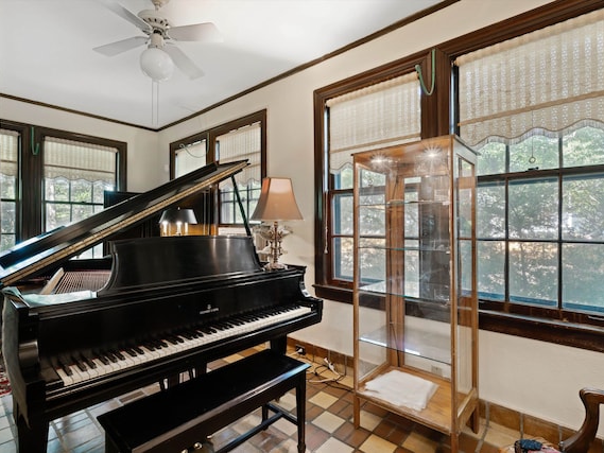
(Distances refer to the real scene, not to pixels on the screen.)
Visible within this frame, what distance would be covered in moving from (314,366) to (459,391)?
1402 millimetres

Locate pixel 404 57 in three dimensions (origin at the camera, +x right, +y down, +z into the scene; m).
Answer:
(0.82, -1.34, 2.46)

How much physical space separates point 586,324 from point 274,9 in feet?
9.66

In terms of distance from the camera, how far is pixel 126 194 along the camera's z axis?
4.65 metres

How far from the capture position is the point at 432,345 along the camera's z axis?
2168 mm

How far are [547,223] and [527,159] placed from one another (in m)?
0.43

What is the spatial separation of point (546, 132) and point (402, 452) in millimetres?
2117

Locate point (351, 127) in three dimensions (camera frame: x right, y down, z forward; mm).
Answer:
(454, -896, 2806)

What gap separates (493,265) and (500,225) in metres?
0.28

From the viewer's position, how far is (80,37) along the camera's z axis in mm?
2748

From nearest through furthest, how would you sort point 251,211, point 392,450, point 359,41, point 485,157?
point 392,450, point 485,157, point 359,41, point 251,211

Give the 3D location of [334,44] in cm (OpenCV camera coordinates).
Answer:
(30, -165, 279)

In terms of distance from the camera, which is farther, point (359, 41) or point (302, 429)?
point (359, 41)

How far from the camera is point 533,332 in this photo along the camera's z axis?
1909mm

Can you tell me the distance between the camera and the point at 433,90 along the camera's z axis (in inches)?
90.9

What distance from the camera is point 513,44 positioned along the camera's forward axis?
1.99 m

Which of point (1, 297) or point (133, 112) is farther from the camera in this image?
point (133, 112)

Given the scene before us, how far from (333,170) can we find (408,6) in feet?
4.48

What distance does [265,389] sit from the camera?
157cm

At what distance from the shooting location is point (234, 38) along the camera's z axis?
9.00 ft

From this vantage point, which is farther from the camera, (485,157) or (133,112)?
(133,112)

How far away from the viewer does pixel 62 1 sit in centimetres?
229

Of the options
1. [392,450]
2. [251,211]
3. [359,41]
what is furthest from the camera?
[251,211]
